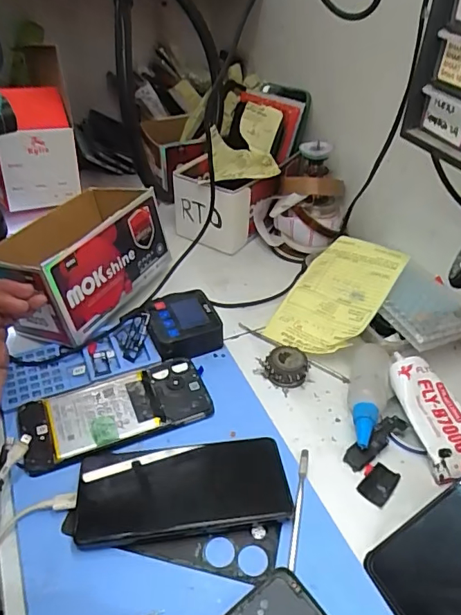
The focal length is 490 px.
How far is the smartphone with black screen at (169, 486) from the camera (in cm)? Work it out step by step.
Endpoints: (75, 503), (288, 482)
True span ≈ 16.7 cm
Span in pixels = √((288 − 75)² + (503 − 482)²) = 214 px
Distance = focal length × true span ÷ span in pixels = 490 × 16.7 ÷ 214 = 38.2 cm
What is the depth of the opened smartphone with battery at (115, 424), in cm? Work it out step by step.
Endpoints: (21, 465), (212, 400)
True span ≈ 18.1 cm
Span in pixels = √((212 − 21)² + (465 − 400)²) = 202 px
Distance = focal length × true span ÷ span in pixels = 490 × 18.1 ÷ 202 = 43.9 cm
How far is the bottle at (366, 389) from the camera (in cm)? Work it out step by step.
Endpoints: (366, 343), (366, 448)
True span ≈ 9.8 cm
Span in pixels = 448 − 343 = 105 px
Distance = focal length × true span ÷ span in pixels = 490 × 9.8 ÷ 105 = 45.7 cm
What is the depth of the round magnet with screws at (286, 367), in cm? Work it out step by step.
Endpoints: (263, 366), (309, 366)
True span ≈ 4.6 cm
Span in pixels = 309 − 263 = 46 px
Distance = focal length × true span ÷ span in pixels = 490 × 4.6 ÷ 46 = 49.0 cm
